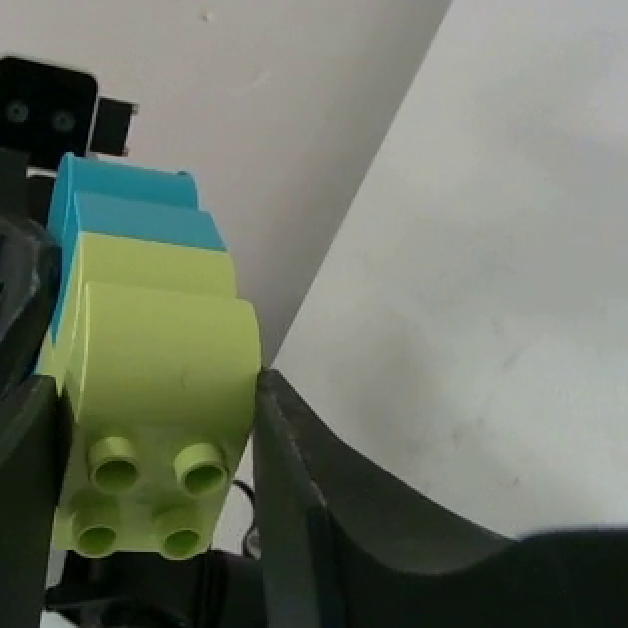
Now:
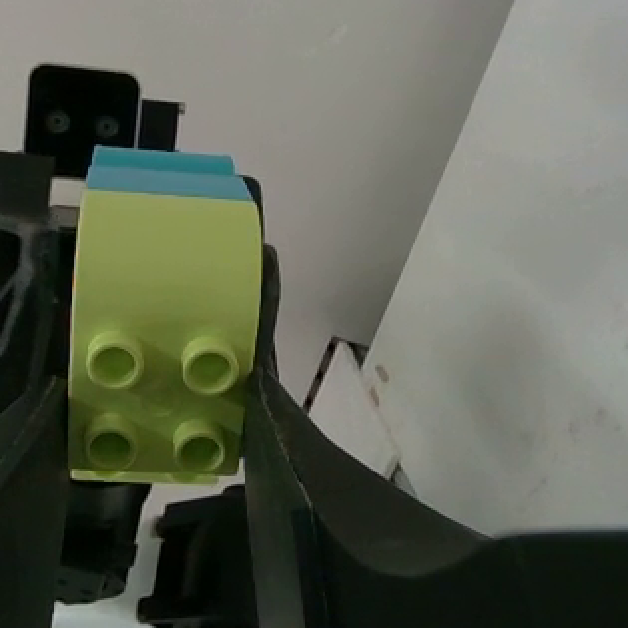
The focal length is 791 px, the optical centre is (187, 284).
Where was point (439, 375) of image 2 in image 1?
[334, 394]
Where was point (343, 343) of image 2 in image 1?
hidden
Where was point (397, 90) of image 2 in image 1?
[309, 136]
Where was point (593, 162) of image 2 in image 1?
[481, 206]
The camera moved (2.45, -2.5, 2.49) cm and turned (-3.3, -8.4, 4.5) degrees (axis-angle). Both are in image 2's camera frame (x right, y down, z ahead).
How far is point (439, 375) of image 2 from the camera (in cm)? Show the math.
Same point in image 1: (334, 394)
Lens distortion: small
With the camera's turn undone = (334, 394) rotated by (3.3, 8.4, -4.5) degrees = (464, 334)
Disparity in y = 334 - 375 = -41 px
Pixels from centre = 334 - 284 = 50 px
Depth = (focal length * move down - pixels from centre * move ahead) / disparity = (791 * (-2.5) - 50 * 2.49) / (-41) = (-1977.5 - 124.5) / (-41) = -2102 / (-41) = 51.3 cm
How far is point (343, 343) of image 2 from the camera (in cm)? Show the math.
Same point in image 1: hidden, so can't triangulate
Estimated depth ≈ 70.2 cm
